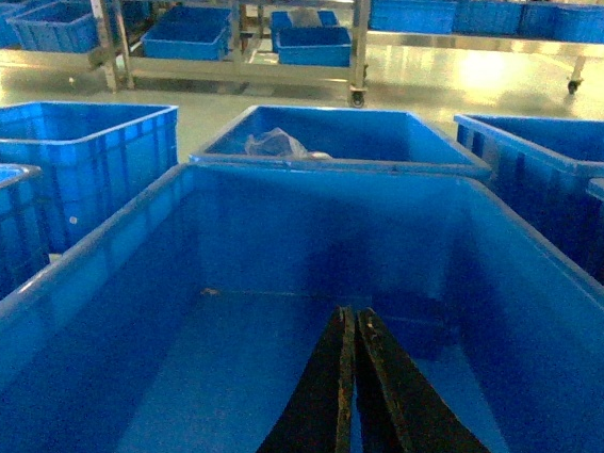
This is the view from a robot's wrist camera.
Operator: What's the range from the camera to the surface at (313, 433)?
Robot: ~63 millimeters.
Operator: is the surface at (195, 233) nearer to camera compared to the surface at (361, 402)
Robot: No.
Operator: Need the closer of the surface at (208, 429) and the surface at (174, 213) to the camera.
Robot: The surface at (208, 429).
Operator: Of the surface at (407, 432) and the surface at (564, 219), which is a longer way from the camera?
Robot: The surface at (564, 219).
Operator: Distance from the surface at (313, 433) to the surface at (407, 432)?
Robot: ~14 millimeters.
